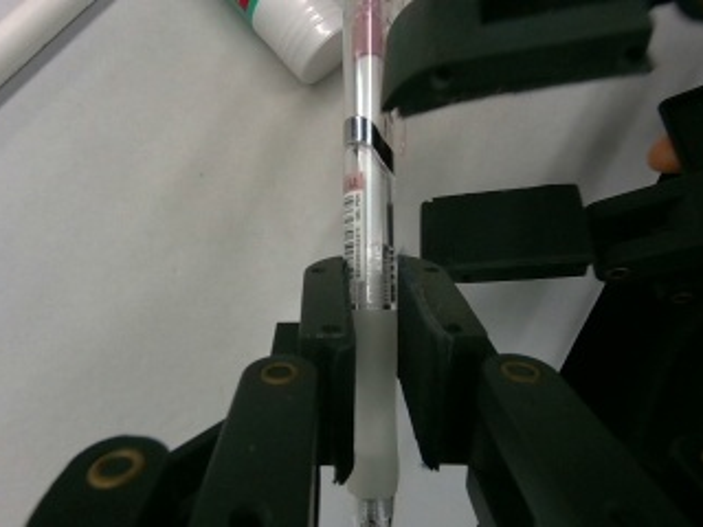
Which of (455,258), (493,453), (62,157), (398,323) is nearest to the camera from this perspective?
(493,453)

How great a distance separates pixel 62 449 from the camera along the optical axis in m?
0.146

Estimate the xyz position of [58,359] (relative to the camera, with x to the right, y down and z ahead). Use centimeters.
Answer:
(-9.5, 3.1, 14.9)

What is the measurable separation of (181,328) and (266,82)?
92mm

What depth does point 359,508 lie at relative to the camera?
0.086m

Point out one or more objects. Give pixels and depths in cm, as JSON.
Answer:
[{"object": "pen", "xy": [370, 253], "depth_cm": 8.8}]

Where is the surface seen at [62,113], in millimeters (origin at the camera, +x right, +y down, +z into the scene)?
(-100, -52, 159)

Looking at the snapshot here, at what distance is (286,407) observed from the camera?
0.060 metres

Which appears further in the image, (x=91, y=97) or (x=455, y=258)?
(x=91, y=97)

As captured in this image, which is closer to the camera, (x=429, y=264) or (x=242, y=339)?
(x=429, y=264)

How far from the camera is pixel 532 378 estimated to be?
0.068 meters

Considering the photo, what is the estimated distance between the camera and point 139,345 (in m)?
0.153

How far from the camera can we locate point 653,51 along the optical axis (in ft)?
0.636

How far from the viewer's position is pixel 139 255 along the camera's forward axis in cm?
15.7

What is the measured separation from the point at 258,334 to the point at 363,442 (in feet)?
0.269

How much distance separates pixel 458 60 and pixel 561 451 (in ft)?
0.186

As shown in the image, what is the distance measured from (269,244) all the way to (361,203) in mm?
81

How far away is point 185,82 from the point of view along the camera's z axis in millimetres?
167
